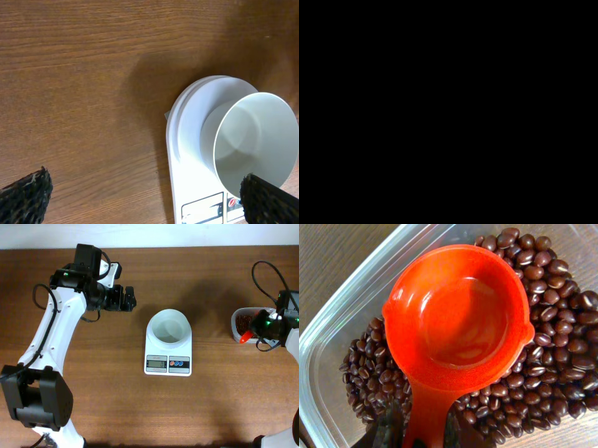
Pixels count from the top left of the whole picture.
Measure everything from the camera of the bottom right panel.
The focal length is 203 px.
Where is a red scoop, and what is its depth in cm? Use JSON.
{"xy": [460, 317], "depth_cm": 9.8}
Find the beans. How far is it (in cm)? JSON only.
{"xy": [566, 348], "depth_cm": 8.6}
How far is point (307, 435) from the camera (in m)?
0.227
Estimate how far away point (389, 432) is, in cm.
6.4
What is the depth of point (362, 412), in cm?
12.5
